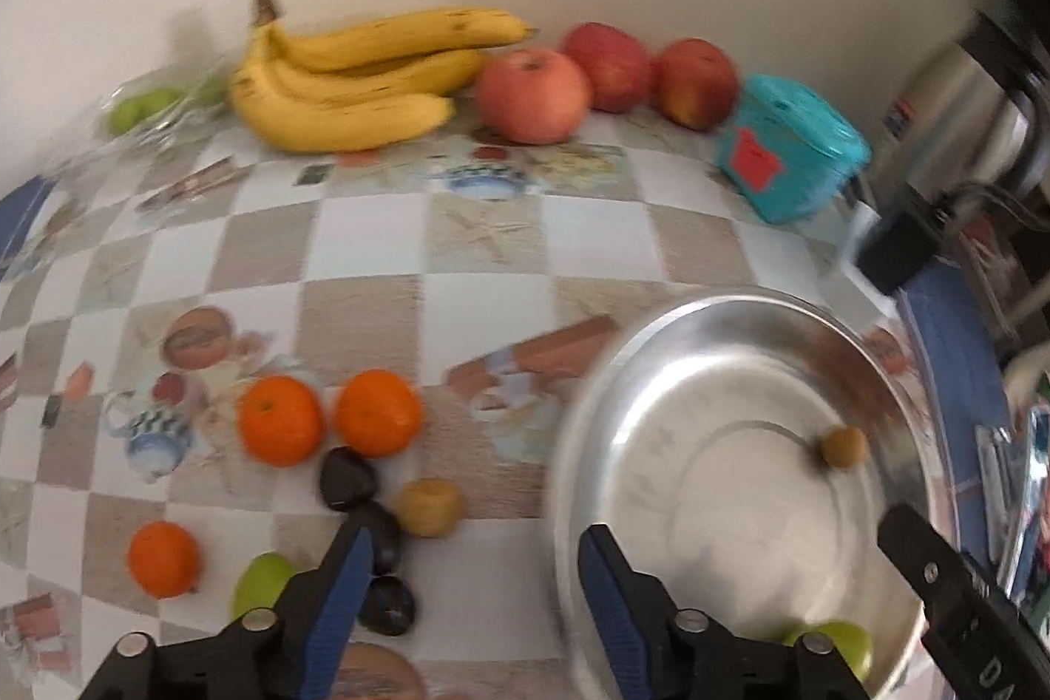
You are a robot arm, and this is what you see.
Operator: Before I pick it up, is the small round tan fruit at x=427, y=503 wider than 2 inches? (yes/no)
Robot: No
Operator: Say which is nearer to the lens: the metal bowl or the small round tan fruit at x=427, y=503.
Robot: The small round tan fruit
